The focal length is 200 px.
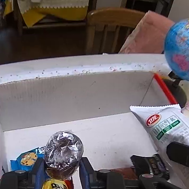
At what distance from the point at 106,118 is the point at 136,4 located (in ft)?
10.715

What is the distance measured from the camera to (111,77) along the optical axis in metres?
0.323

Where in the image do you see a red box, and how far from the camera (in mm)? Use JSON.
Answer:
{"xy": [37, 95], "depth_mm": 293}

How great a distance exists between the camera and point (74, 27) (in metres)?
2.078

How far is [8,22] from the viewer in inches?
80.02

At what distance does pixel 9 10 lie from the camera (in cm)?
164.5

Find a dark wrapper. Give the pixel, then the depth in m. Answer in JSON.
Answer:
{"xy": [150, 165], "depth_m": 0.296}

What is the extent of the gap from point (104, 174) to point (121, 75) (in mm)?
243

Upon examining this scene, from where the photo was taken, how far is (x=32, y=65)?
0.458 meters

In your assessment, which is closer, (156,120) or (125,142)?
(156,120)

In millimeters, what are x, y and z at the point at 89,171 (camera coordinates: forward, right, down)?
(110, -2, 45)

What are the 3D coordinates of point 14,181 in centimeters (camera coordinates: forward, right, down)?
(8.1, -3.7, 4.1)

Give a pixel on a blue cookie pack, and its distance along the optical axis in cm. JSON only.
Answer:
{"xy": [25, 159], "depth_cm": 25.3}

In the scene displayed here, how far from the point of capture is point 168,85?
0.477 m

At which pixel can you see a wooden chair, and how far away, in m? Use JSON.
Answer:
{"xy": [113, 28], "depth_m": 0.848}

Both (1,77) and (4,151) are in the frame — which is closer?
(4,151)

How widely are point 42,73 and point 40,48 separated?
57.19 inches

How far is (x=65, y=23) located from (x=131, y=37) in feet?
4.185

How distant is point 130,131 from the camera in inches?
14.91

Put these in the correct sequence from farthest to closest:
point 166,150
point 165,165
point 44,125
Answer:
1. point 44,125
2. point 165,165
3. point 166,150

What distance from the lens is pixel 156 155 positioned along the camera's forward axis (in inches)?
13.04
